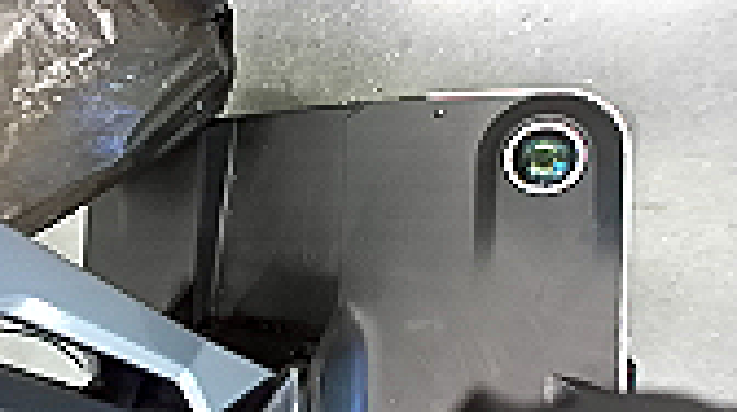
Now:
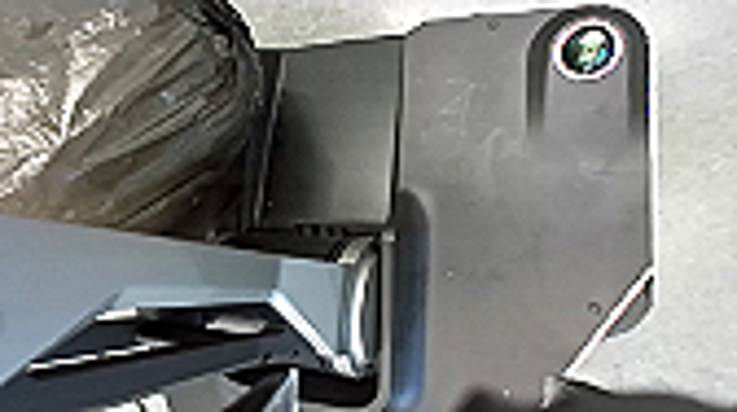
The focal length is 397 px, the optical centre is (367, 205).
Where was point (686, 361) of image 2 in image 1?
out of view
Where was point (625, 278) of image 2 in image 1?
out of view
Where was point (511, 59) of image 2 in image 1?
[457, 159]
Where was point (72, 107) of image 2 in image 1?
out of view
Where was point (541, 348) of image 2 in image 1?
out of view
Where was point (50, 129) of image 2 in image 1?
out of view
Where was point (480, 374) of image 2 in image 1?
out of view
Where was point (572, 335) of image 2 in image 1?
out of view
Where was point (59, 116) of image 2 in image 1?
out of view
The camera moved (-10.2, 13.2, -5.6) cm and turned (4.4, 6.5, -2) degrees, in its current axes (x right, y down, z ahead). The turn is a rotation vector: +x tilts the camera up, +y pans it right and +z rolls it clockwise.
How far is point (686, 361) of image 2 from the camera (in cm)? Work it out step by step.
In image 1: out of view, so can't triangulate
Depth ≈ 56.8 cm
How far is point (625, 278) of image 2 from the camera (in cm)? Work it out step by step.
In image 1: out of view, so can't triangulate
Depth ≈ 33.6 cm
